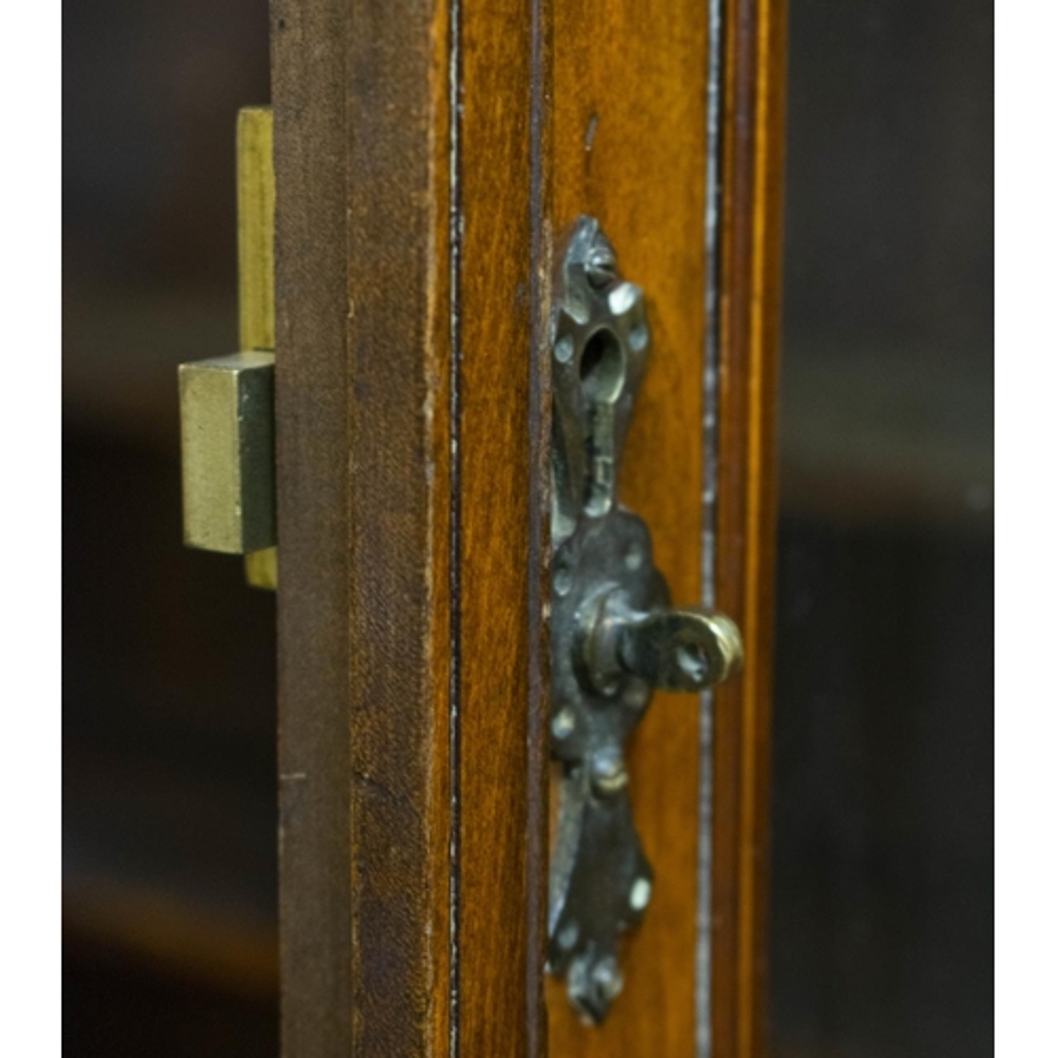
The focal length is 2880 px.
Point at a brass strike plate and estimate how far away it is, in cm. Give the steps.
Pixel: (240, 386)
Edges: (248, 580), (261, 106)
Apparent span = sqrt((261 - 248)**2 + (580 - 106)**2) = 474 px
Real span ~ 7.2 cm
Distance = focal length * real span / apparent span = 2880 * 7.2 / 474 = 43.7 cm
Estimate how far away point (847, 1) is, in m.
0.531
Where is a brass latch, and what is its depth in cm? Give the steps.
Pixel: (606, 625)
Edges: (587, 219), (606, 1012)
Apparent span = sqrt((606 - 587)**2 + (1012 - 219)**2) = 793 px
Real span ~ 12.6 cm
Distance = focal length * real span / apparent span = 2880 * 12.6 / 793 = 45.8 cm
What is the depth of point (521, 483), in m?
0.422
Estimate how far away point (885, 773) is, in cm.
57.4
